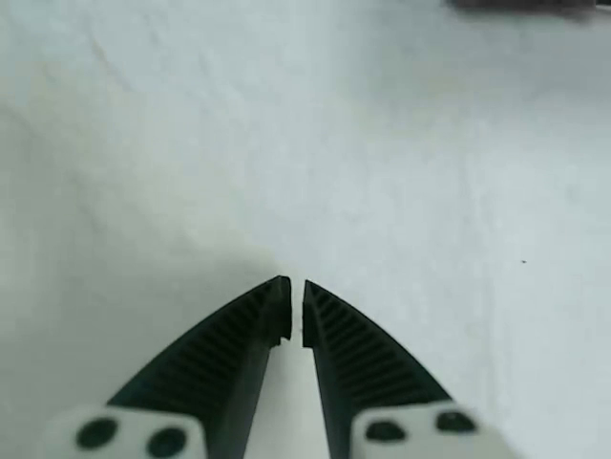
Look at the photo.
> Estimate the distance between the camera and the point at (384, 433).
3.0 inches
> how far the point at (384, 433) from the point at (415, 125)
4.2 inches
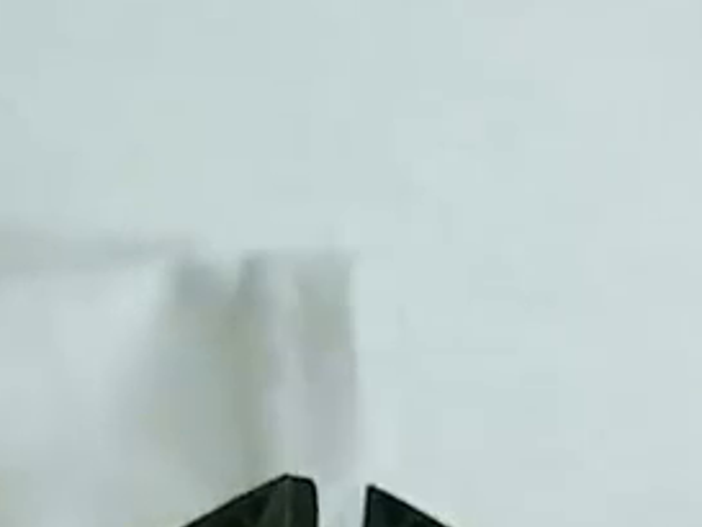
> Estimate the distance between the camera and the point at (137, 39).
12.3 inches
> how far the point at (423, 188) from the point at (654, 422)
3.6 inches
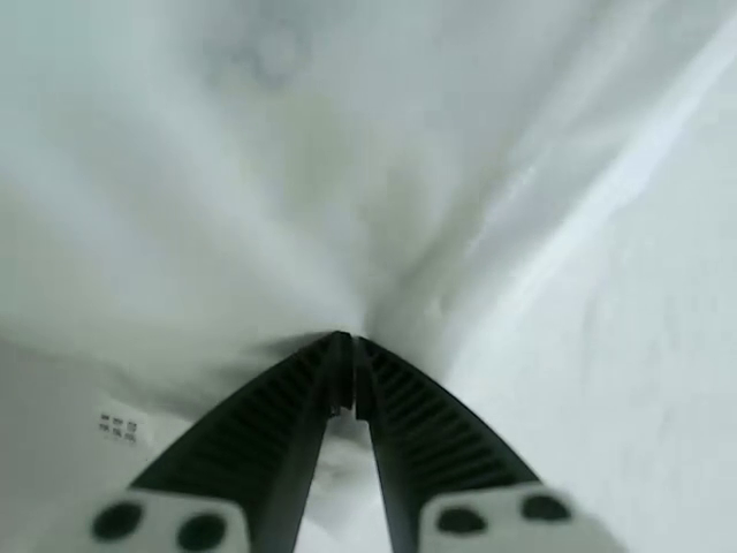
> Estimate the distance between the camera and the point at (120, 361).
5.1 inches
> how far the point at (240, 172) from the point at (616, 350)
4.2 inches
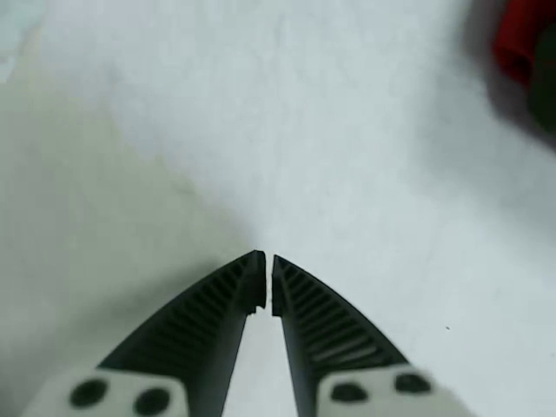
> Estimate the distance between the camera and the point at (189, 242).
5.1 inches
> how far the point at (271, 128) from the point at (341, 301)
2.6 inches
